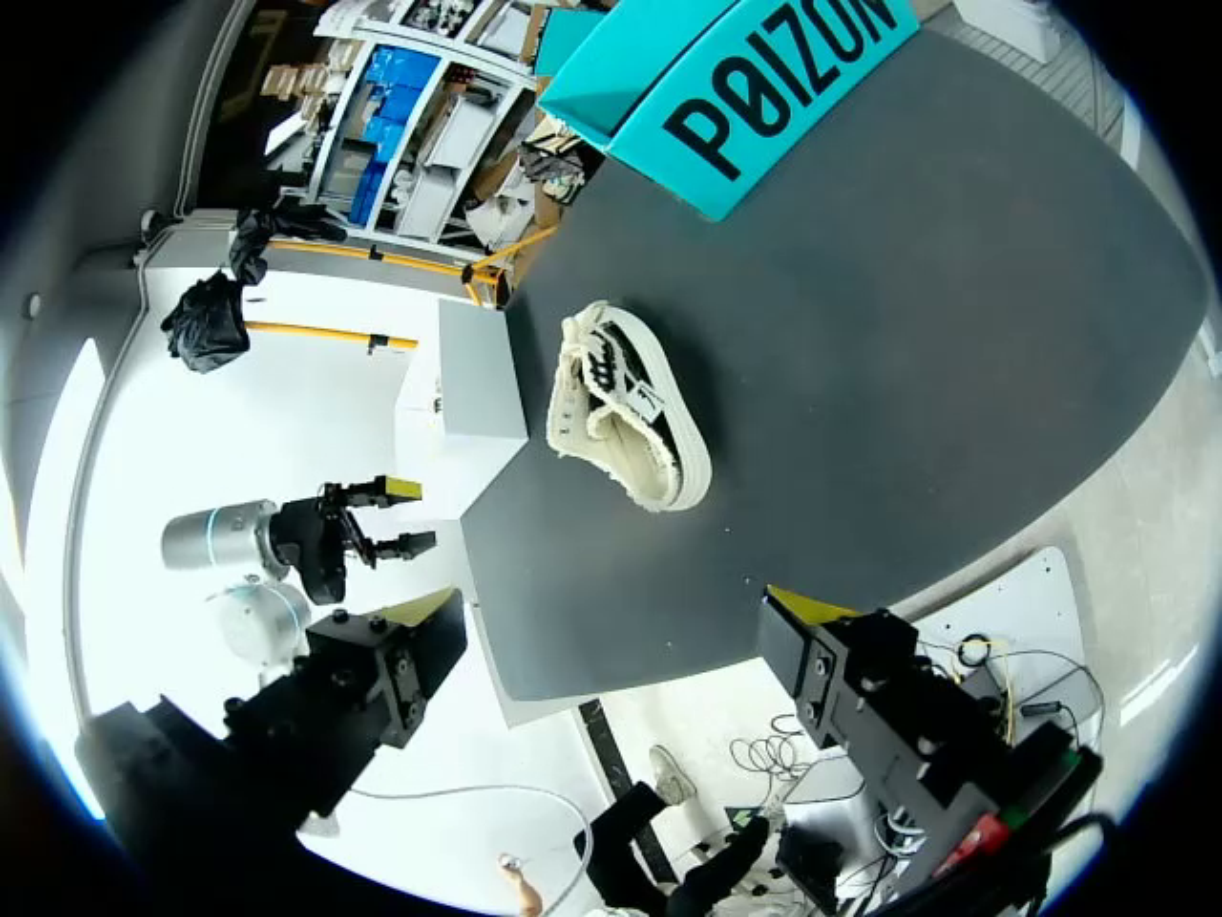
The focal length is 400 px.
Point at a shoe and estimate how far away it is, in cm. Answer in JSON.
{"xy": [623, 409], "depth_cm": 34.1}
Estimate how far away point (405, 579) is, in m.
1.43
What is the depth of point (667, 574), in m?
0.40
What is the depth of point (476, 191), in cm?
211.1
